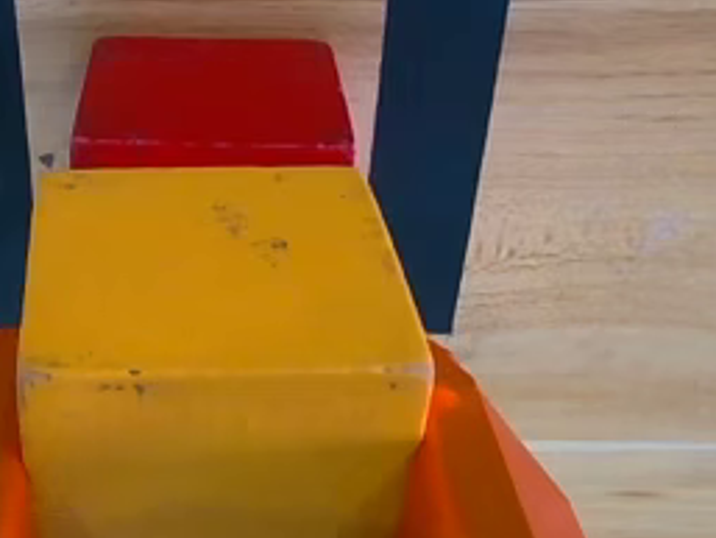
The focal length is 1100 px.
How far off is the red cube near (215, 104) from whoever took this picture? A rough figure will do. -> 163 mm
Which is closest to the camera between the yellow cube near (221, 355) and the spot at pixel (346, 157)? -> the yellow cube near (221, 355)
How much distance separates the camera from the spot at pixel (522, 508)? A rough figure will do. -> 115 mm
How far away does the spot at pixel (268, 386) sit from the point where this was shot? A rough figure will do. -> 118 mm
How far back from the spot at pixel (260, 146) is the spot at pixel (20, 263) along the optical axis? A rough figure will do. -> 51 mm
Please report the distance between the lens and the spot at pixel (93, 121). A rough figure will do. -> 155 mm
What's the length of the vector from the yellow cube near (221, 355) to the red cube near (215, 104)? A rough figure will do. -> 56 mm
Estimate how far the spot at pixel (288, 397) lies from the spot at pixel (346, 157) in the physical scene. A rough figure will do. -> 49 mm
